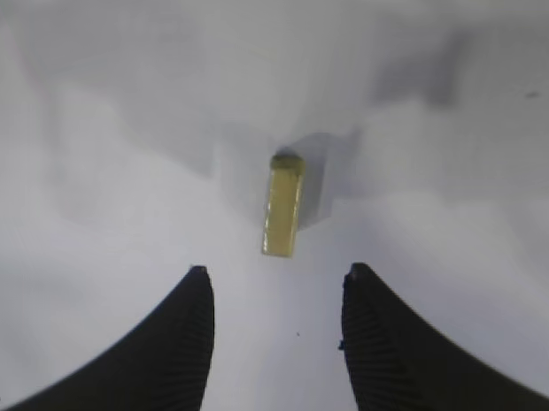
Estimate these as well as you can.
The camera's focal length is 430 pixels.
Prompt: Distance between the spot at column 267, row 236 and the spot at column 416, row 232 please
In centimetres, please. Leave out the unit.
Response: 6.0

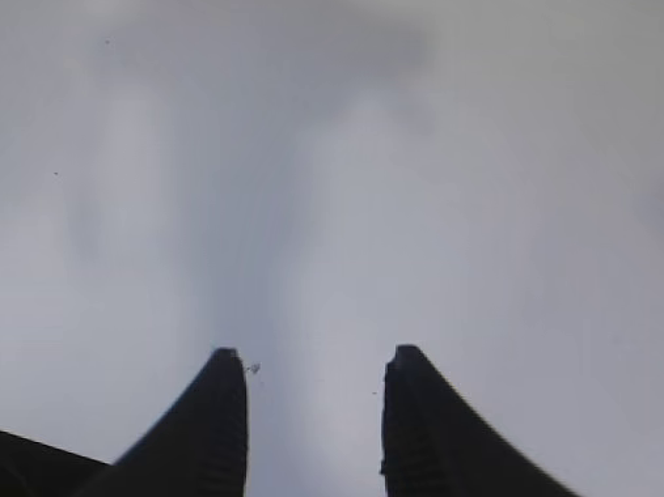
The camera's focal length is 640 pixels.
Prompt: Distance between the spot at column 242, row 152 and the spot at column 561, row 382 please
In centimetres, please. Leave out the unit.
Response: 21.0

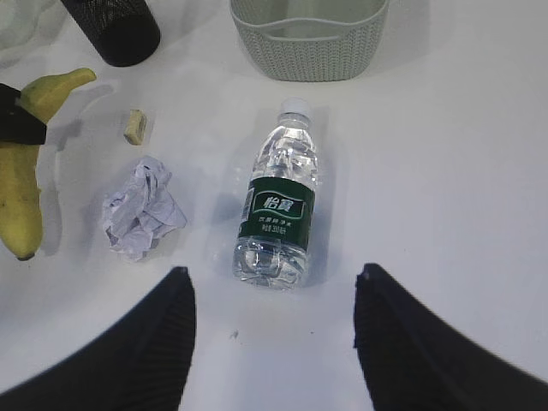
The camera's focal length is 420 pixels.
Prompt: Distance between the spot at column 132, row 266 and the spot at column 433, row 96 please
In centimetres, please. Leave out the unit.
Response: 34.3

